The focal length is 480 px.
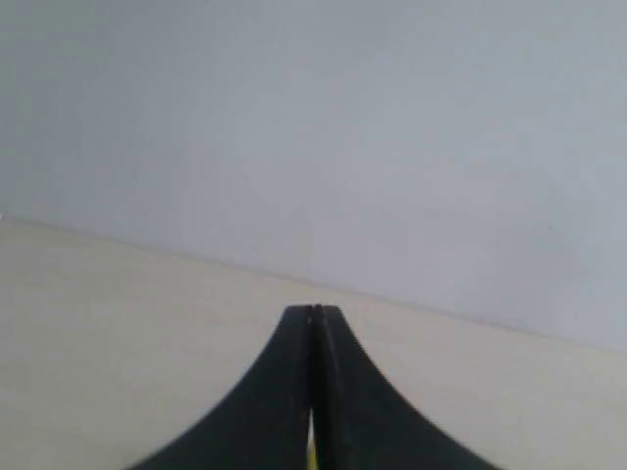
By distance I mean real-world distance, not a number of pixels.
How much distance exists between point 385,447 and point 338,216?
0.60m

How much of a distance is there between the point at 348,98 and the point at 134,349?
376mm

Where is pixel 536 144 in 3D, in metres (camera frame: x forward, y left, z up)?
(0.610, -0.282, 0.087)

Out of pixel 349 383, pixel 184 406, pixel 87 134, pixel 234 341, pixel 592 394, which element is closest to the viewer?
pixel 349 383

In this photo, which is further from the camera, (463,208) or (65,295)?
(463,208)

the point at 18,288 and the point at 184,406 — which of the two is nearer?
the point at 184,406

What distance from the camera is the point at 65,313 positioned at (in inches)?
20.26

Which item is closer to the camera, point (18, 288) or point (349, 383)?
point (349, 383)

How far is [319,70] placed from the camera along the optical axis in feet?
1.94

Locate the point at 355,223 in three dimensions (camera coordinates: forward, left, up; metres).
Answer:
(0.666, -0.060, -0.014)

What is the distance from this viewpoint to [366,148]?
625mm

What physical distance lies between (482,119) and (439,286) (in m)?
0.24

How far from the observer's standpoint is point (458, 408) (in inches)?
19.77

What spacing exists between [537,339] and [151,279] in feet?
1.77

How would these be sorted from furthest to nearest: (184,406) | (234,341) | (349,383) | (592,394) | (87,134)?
(87,134) > (592,394) > (234,341) > (184,406) > (349,383)

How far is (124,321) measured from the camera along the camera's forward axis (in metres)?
0.52

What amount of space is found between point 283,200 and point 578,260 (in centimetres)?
41.3

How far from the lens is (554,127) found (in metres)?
0.60

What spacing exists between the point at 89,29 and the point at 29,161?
0.20 meters

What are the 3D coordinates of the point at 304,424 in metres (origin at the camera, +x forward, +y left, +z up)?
(0.072, 0.001, -0.031)

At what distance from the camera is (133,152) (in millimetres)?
646

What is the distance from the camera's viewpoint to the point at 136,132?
0.64 m

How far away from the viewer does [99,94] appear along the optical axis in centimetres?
62.0
